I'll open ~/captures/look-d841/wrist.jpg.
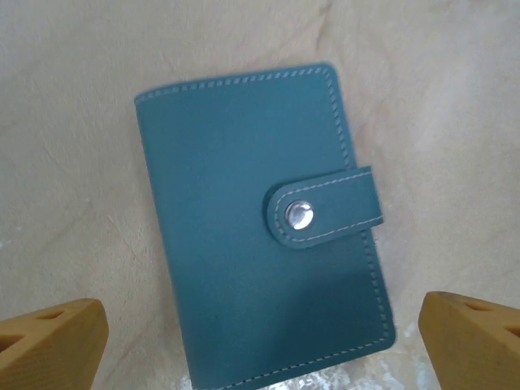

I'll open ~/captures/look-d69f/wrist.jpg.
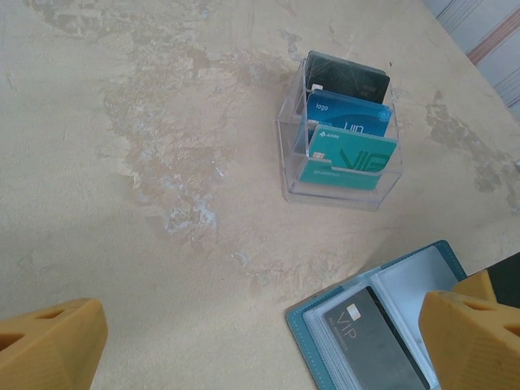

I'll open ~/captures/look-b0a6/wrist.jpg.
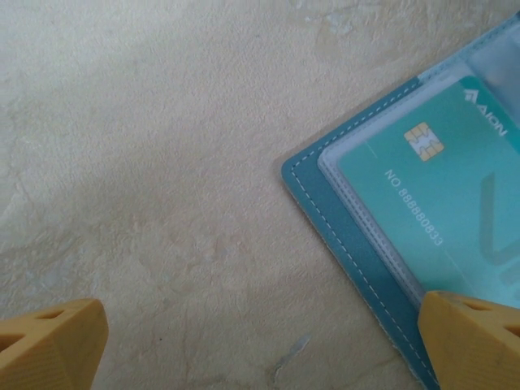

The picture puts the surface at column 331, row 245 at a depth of 10.6 centimeters.
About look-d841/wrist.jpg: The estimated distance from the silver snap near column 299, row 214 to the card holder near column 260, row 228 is 1.4 centimeters.
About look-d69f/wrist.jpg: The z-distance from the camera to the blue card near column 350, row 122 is 29.8 centimeters.
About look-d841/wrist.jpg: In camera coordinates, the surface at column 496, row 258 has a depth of 13.5 centimeters.
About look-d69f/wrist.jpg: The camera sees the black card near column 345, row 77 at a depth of 29.9 centimeters.
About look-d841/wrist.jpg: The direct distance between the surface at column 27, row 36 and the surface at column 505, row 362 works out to 17.8 centimeters.
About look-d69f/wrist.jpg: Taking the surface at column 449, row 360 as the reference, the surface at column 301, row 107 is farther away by 20.7 centimeters.
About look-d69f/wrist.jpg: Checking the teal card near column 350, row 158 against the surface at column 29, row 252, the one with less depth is the surface at column 29, row 252.
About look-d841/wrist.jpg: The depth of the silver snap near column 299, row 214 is 10.7 centimeters.
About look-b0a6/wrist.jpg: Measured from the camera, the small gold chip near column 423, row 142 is 10.1 centimeters away.
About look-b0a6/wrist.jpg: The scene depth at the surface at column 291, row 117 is 11.6 centimeters.
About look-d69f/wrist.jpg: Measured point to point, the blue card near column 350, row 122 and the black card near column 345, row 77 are 4.3 centimeters apart.
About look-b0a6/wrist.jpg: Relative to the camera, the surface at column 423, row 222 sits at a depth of 9.8 centimeters.
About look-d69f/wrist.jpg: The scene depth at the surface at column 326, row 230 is 29.3 centimeters.
